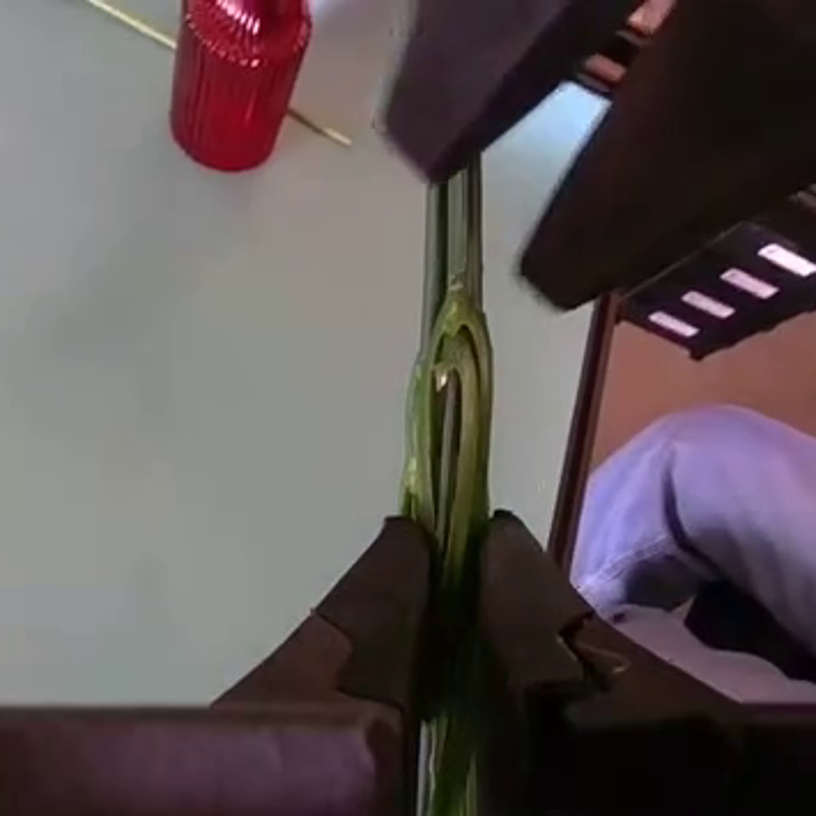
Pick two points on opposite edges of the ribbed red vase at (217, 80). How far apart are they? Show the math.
Physical size ≈ 5.5 cm
Edge pixels: (176, 77), (293, 88)
Size in the image = √((293 - 176)² + (88 - 77)²) = 118 px
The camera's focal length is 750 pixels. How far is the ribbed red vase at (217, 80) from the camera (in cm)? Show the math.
Distance from the camera = focal length × physical size / size in the image = 750 × 5.5 / 118 = 35.0 cm
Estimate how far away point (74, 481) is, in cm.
33.4
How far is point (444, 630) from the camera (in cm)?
9.2
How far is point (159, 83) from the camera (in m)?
0.395
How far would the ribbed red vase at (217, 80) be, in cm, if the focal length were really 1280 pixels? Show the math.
Distance from the camera = focal length × physical size / size in the image = 1280 × 5.5 / 118 = 59.7 cm
